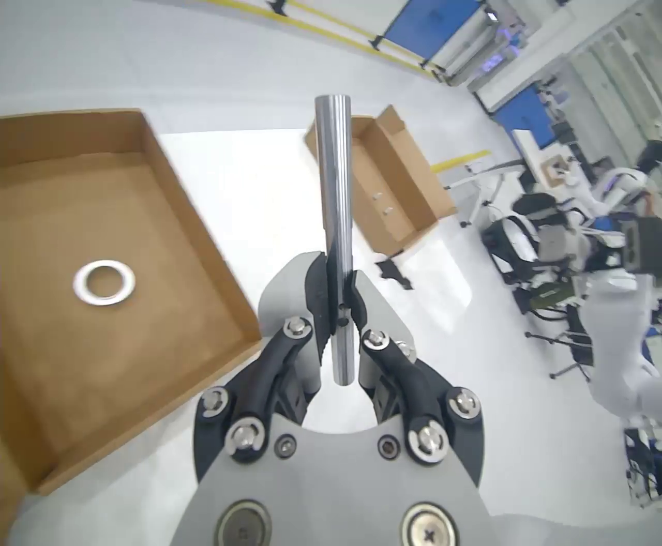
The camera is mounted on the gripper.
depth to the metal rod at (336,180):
4.3 in
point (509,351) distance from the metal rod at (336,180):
107.1 in
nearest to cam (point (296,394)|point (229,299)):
point (296,394)
